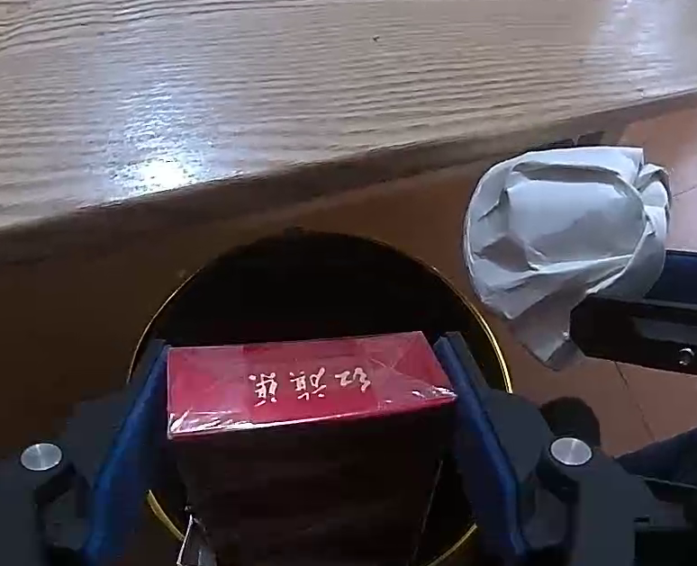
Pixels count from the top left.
<question>Is it the case that pixel (683, 390) is closer to the camera than the red box at (309, 394)?
(A) No (B) Yes</question>
<answer>(A)</answer>
<question>Q: distance between pixel (631, 270) and the red box at (309, 394)?
(A) 0.170 meters (B) 0.103 meters (C) 0.281 meters (D) 0.062 meters</question>
<answer>(B)</answer>
<question>Say which is nearer to the lens: pixel (1, 246) or pixel (233, 44).
(A) pixel (233, 44) (B) pixel (1, 246)</question>
<answer>(B)</answer>
<question>Is pixel (497, 462) more in the foreground than pixel (627, 264)?
(A) No (B) Yes</question>
<answer>(B)</answer>
<question>What distance separates pixel (609, 300) from the camera?
(A) 0.284 meters (B) 0.143 meters</question>
<answer>(B)</answer>
<question>If you stretched a string from pixel (233, 44) straight to pixel (1, 246), how long would it be?
(A) 0.113 meters (B) 0.060 meters</question>
<answer>(A)</answer>
<question>I'd like the distance from the camera to pixel (631, 270).
(A) 0.147 meters (B) 0.087 meters</question>
<answer>(A)</answer>
